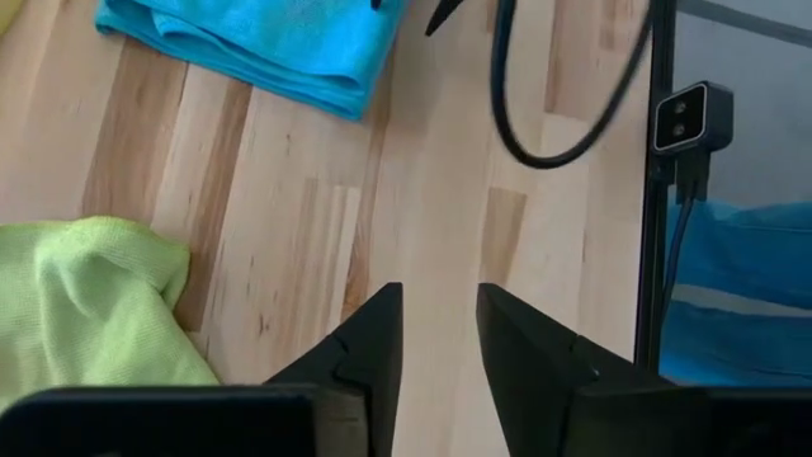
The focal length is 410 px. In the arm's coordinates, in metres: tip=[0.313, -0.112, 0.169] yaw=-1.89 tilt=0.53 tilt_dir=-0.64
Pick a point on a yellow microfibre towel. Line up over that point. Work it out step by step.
Yellow microfibre towel: at (94, 273)
Where the gripper would land: (378, 299)
Gap right in the image ≈ -0.166 m
Gap up in the image ≈ 0.016 m
Image right, in the arm's axes = (cos(yaw), sin(yaw)) = (cos(-1.89), sin(-1.89)) = (-0.314, -0.949)
Image up, in the arm's axes = (-sin(yaw), cos(yaw)) = (0.949, -0.314)
Move = gap right × image right + gap up × image up = -0.166 × (-0.314, -0.949) + 0.016 × (0.949, -0.314) = (0.067, 0.153) m
New position = tip + move = (0.313, -0.112) + (0.067, 0.153) = (0.380, 0.041) m
Length of the move = √(0.067² + 0.153²) = 0.167 m
Lined up before the move (within 0.02 m)? 0.167 ≥ 0.02, so no
